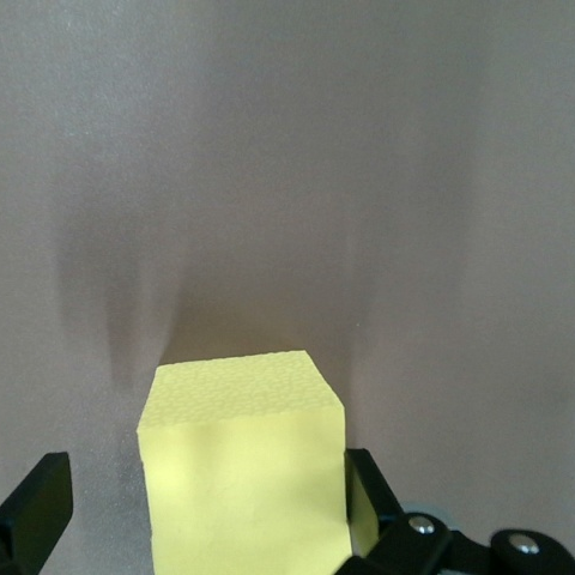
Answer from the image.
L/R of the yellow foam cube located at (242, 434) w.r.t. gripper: right
